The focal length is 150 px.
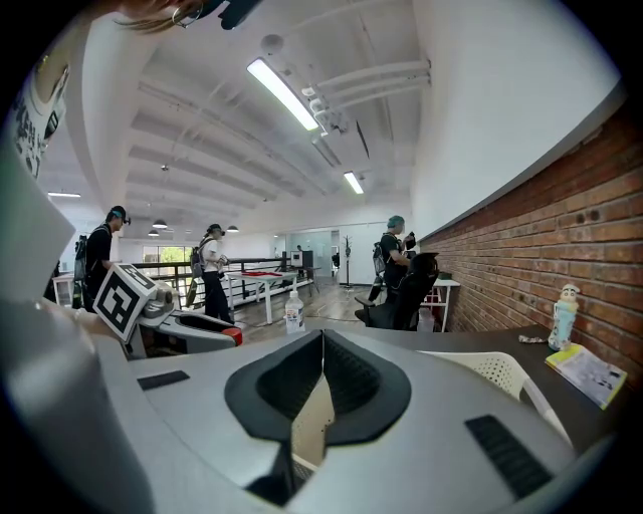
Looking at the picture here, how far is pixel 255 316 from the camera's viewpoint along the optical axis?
259.2 centimetres

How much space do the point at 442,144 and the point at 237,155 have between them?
417.0 centimetres

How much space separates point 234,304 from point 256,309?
1.888ft

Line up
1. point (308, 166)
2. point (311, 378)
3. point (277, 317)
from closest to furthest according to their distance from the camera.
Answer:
point (311, 378), point (277, 317), point (308, 166)

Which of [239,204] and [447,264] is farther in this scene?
[239,204]

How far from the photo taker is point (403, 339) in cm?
52.2

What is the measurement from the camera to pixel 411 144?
2.28m

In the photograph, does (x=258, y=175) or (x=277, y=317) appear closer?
(x=277, y=317)

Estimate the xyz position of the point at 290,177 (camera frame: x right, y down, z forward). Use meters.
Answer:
(-1.030, -2.495, 4.495)

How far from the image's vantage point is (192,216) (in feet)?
16.27

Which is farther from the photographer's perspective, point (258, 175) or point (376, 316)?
point (258, 175)

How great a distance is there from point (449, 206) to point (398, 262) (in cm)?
85.2

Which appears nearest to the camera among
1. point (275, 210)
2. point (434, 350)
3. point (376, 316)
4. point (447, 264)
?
point (434, 350)

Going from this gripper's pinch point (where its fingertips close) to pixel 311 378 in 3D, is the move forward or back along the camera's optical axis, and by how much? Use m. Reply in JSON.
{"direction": "back", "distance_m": 0.023}

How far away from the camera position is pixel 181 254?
4.54 m

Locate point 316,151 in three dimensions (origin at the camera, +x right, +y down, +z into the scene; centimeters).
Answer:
(-14.0, -241.1, 311.6)

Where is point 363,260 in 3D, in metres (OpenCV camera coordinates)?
(1.332, 0.185, 4.934)

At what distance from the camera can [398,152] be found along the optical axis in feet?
8.57

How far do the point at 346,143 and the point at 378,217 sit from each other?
310.9cm

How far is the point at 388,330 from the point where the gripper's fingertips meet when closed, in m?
0.66

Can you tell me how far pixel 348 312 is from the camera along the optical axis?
282.1cm

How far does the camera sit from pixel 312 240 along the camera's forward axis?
5.47m

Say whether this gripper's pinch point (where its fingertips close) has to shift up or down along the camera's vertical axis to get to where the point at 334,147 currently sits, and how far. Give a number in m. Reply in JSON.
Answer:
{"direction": "up", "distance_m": 1.797}

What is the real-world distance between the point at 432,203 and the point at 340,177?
3116 millimetres

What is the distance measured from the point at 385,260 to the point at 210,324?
189.9cm

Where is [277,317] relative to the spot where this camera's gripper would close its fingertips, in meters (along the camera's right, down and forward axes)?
(-0.818, 1.095, 2.485)

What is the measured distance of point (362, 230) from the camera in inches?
195.52
